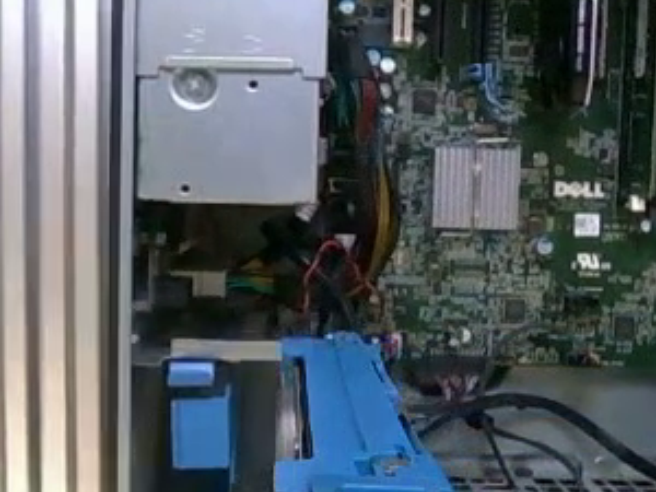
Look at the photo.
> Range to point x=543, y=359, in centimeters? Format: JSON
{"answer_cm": 46.7}
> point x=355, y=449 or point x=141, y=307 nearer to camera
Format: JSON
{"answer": "point x=355, y=449"}
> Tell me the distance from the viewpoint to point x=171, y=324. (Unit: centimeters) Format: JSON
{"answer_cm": 32.9}
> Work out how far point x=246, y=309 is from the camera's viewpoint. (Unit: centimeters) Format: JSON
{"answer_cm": 37.3}
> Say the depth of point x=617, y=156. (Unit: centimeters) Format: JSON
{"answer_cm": 46.1}
